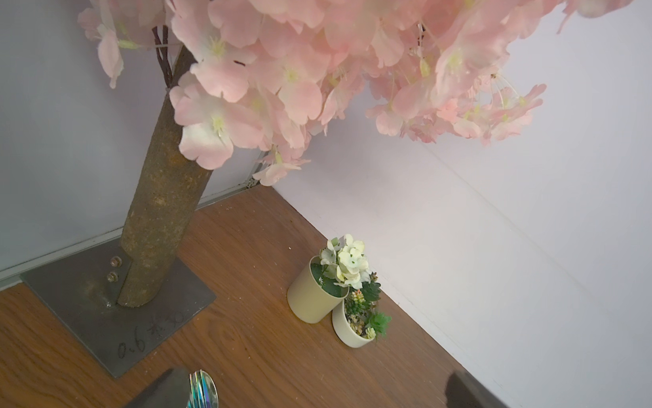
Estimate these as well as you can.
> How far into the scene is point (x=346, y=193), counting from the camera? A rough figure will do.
roughly 0.64 metres
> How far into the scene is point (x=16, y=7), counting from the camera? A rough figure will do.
roughly 0.18 metres
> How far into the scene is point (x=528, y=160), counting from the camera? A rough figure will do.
roughly 0.52 metres
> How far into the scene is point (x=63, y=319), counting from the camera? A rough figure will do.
roughly 0.25 metres
